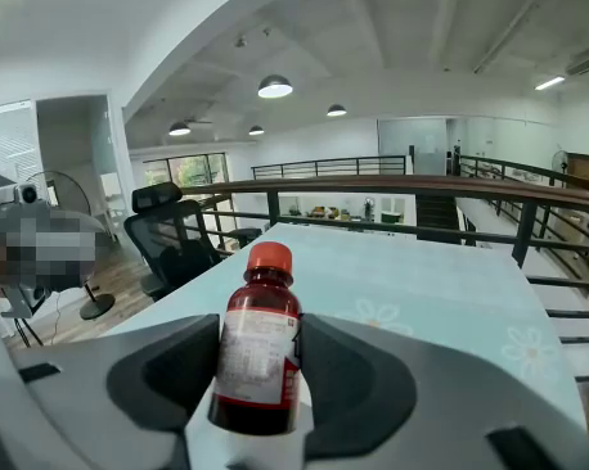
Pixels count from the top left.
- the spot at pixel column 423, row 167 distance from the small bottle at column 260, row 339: 6.84 m
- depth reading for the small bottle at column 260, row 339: 0.09 m
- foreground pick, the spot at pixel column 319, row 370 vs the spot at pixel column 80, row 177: the spot at pixel column 319, row 370
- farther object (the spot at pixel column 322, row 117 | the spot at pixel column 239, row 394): the spot at pixel column 322, row 117
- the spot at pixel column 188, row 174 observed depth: 5.52 m
